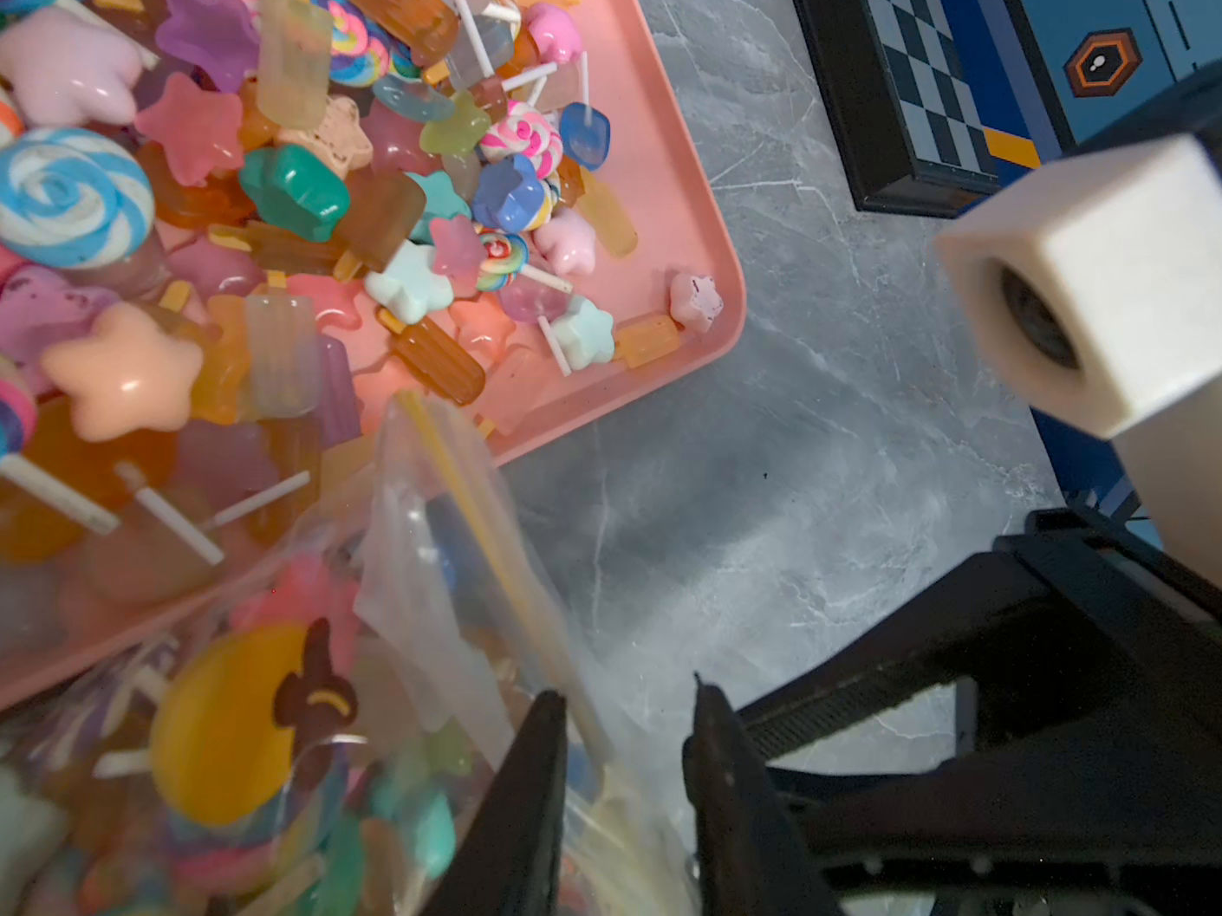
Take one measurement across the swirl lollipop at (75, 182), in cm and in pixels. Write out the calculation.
Actual size ≈ 2.7 cm
Edge pixels: (41, 263), (96, 134)
Size in the image = √((96 - 41)² + (263 - 134)²) = 140 px
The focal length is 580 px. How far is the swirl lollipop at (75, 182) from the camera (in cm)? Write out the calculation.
Distance from the camera = focal length · actual size / size in the image = 580 · 2.7 / 140 = 11.2 cm
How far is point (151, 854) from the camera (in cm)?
9.2
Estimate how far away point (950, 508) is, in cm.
35.1
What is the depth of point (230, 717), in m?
0.093
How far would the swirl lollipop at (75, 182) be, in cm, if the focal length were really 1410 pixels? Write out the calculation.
Distance from the camera = focal length · actual size / size in the image = 1410 · 2.7 / 140 = 27.2 cm
